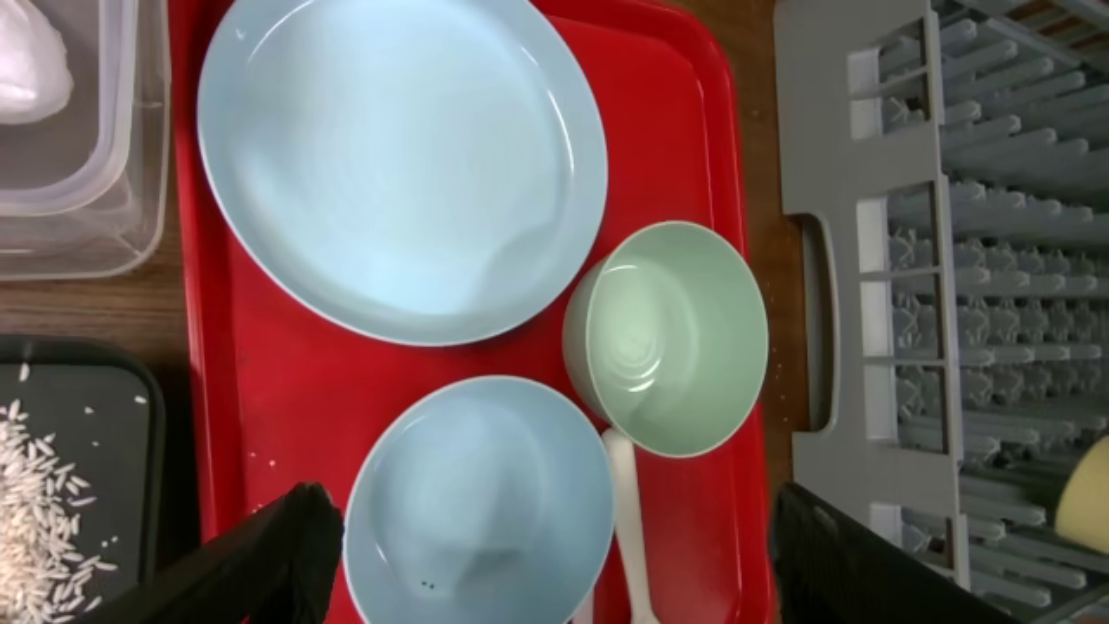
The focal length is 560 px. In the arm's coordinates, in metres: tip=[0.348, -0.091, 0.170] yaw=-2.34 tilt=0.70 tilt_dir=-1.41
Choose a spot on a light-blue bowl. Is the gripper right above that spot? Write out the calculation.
Light-blue bowl: pixel (482, 505)
Where the gripper would land: (372, 417)
Error right in the image: about 0.053 m
Error up in the image: about -0.043 m
Image right, in the arm's axes = (cos(yaw), sin(yaw)) = (cos(-2.34), sin(-2.34)) = (-0.696, -0.718)
Image up, in the arm's axes = (-sin(yaw), cos(yaw)) = (0.718, -0.696)
Move = error right * image right + error up * image up = 0.053 * (-0.696, -0.718) + (-0.043) * (0.718, -0.696) = (-0.068, -0.008) m
Goal = tip + move = (0.348, -0.091) + (-0.068, -0.008) = (0.280, -0.099) m
Distance to move = sqrt((-0.068)^2 + (-0.008)^2) = 0.068 m
Lined up (within 0.02 m)? 0.068 >= 0.02, so no
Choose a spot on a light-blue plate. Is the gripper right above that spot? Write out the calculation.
Light-blue plate: pixel (401, 158)
Where the gripper would land: (372, 417)
Error right in the image: about 0.006 m
Error up in the image: about 0.120 m
Image right, in the arm's axes = (cos(yaw), sin(yaw)) = (cos(-2.34), sin(-2.34)) = (-0.696, -0.718)
Image up, in the arm's axes = (-sin(yaw), cos(yaw)) = (0.718, -0.696)
Move = error right * image right + error up * image up = 0.006 * (-0.696, -0.718) + 0.120 * (0.718, -0.696) = (0.082, -0.088) m
Goal = tip + move = (0.348, -0.091) + (0.082, -0.088) = (0.430, -0.179) m
Distance to move = sqrt(0.082^2 + (-0.088)^2) = 0.120 m
Lined up (within 0.02 m)? 0.120 >= 0.02, so no
